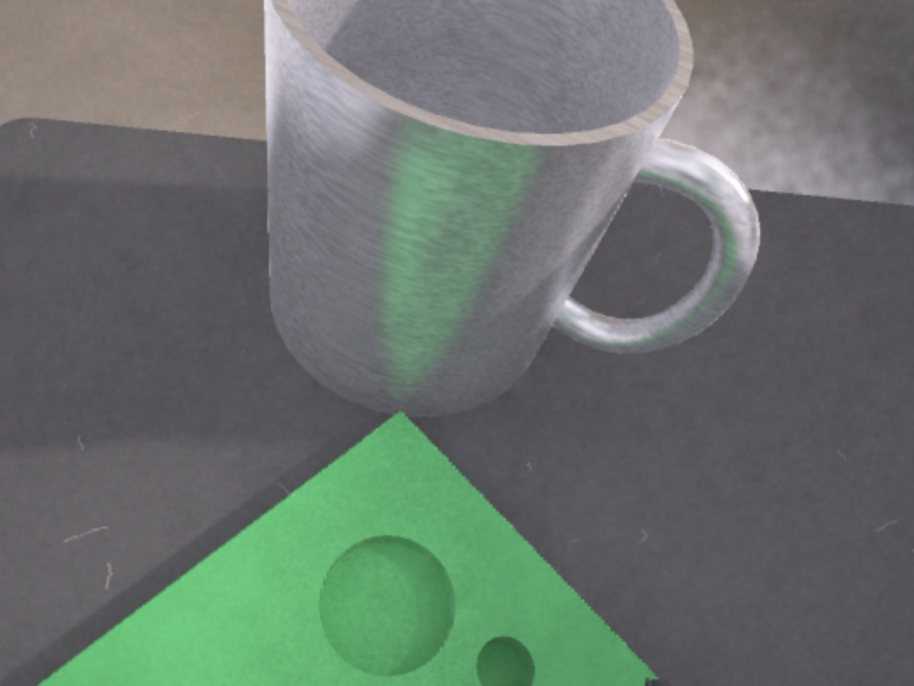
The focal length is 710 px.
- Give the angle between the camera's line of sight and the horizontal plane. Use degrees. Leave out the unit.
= 54
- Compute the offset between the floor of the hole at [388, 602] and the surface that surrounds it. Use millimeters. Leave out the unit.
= 6
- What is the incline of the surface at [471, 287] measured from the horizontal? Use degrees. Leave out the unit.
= 90
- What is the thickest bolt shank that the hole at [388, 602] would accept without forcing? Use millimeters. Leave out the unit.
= 33
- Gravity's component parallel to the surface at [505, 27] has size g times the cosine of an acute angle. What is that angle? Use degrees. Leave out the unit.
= 0
